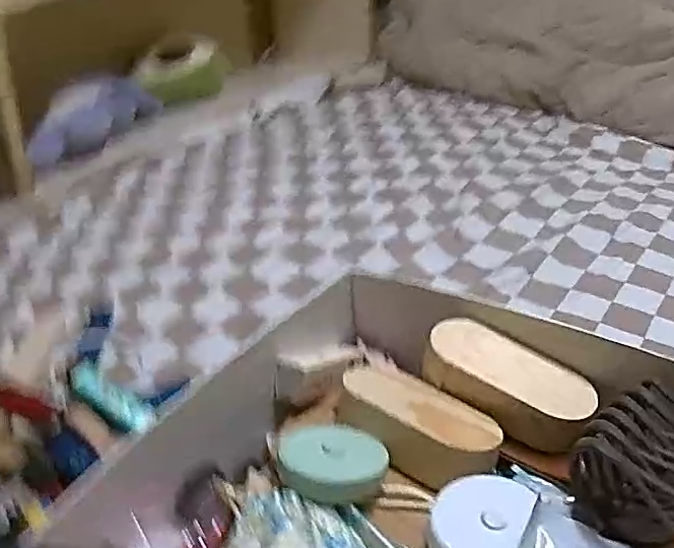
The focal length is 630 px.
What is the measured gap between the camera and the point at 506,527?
223 millimetres

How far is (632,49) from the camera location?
90.3 cm

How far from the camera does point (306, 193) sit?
732 mm

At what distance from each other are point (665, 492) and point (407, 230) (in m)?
0.47

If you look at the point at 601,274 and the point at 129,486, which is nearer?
the point at 129,486

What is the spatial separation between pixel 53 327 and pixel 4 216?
0.30 m

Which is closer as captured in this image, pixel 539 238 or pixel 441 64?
pixel 539 238

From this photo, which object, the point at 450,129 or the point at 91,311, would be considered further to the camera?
the point at 450,129

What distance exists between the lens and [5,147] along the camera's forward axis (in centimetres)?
70.8

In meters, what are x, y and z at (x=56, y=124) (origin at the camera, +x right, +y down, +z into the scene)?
(-0.400, -0.230, 0.814)

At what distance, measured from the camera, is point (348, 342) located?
38.0 cm

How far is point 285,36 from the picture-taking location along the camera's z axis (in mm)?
1269

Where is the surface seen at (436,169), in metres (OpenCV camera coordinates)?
(0.119, -0.132, 0.776)

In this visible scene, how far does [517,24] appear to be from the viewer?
0.97m

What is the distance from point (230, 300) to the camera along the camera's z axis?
0.56 meters

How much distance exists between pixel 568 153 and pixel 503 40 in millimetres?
286

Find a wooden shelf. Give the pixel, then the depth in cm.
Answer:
(65, 37), 92.7 cm

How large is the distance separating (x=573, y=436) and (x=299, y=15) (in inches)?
45.23
